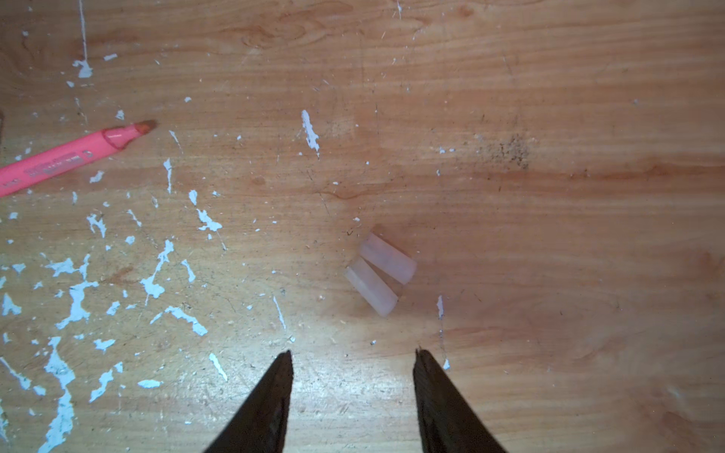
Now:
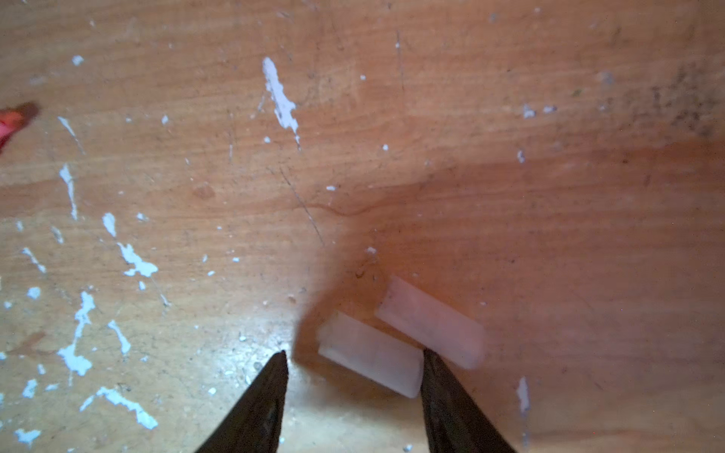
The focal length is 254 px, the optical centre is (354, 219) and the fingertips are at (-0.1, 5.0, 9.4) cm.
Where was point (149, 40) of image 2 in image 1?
[235, 93]
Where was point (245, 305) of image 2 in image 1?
[277, 250]
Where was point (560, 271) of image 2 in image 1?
[458, 234]
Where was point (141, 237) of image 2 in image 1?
[213, 206]
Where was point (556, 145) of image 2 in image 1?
[455, 168]
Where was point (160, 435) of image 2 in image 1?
[208, 340]
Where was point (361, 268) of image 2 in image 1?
[350, 230]
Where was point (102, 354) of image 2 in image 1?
[174, 283]
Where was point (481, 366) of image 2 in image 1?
[417, 288]
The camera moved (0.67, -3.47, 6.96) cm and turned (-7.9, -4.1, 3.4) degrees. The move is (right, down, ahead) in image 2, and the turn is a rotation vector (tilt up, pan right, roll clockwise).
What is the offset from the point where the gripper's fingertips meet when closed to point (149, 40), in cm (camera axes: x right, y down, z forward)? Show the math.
Match in image 1: (235, 93)
Lens distortion: small
Corrected for the turn = (235, 93) rotated by (7.9, 4.1, -3.4) degrees = (239, 58)
Parallax in x = 239 - 149 = 90 px
Pixels from centre = 239 - 354 = -115 px
Depth = (focal length * move right - pixels from centre * move ahead) / parallax = (254 * 0.67 - (-115) * 6.96) / 90 = (170.18 - (-800.4)) / 90 = 970.58 / 90 = 10.8 cm
Right of the camera: about -8.7 cm
Down from the camera: about -7.2 cm
Offset = (right, down, depth) - fingertips = (-8.7, -7.2, 10.8) - (-0.1, 5.0, 9.4) = (-8.6, -12.2, 1.4) cm
Between the fingers? no
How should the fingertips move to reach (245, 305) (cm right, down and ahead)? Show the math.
Match in image 1: (277, 250)
Lens distortion: small
Corrected for the turn = (277, 250) rotated by (7.9, 4.1, -3.4) degrees = (298, 218)
Parallax in y = 218 - 305 = -87 px
Pixels from centre = 218 - 219 = -1 px
Depth = (focal length * move down - pixels from centre * move ahead) / parallax = (254 * (-3.47) - (-1) * 6.96) / (-87) = (-881.38 - (-6.96)) / (-87) = -874.42 / (-87) = 10.1 cm
Right of the camera: about -4.3 cm
Down from the camera: about 3.2 cm
Offset = (right, down, depth) - fingertips = (-4.3, 3.2, 10.1) - (-0.1, 5.0, 9.4) = (-4.2, -1.8, 0.7) cm
Between the fingers? maybe
